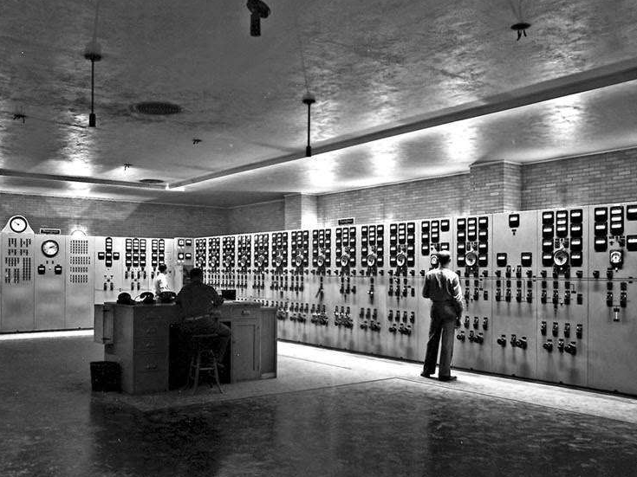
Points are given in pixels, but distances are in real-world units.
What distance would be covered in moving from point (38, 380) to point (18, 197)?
9822 mm

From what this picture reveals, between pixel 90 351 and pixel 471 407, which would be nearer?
pixel 471 407

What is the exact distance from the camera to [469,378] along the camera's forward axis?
9256 millimetres

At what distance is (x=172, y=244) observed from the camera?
1776 cm

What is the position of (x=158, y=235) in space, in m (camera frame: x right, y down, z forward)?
(-5.18, -0.11, 19.38)

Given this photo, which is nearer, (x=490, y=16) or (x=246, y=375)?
(x=490, y=16)

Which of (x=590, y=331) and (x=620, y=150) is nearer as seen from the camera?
(x=590, y=331)

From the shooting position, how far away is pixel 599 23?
18.8ft

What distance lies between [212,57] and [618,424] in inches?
232

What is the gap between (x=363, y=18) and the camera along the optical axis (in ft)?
18.5

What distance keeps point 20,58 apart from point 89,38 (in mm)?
1100

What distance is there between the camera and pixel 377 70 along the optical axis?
7.03 metres

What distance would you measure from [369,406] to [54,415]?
11.7 ft

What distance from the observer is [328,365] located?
1020cm

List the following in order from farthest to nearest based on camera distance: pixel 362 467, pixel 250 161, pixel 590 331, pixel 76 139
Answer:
pixel 250 161
pixel 76 139
pixel 590 331
pixel 362 467

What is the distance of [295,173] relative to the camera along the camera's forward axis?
1363 centimetres

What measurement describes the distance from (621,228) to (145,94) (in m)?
6.58

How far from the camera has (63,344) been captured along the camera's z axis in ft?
41.5

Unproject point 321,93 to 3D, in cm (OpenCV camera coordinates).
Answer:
(4, -187, 789)

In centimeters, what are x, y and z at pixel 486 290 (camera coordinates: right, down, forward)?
(271, 84, 980)

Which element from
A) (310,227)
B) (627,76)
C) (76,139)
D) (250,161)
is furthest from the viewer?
(310,227)

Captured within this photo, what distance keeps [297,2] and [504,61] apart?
8.64 feet

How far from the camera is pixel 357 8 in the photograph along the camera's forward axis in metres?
5.41
